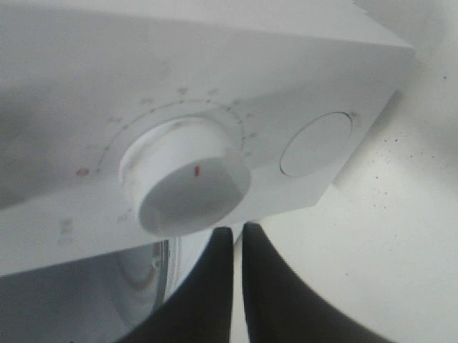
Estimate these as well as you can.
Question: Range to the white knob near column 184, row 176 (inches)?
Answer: 3.8 inches

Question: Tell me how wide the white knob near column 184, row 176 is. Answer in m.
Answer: 0.033 meters

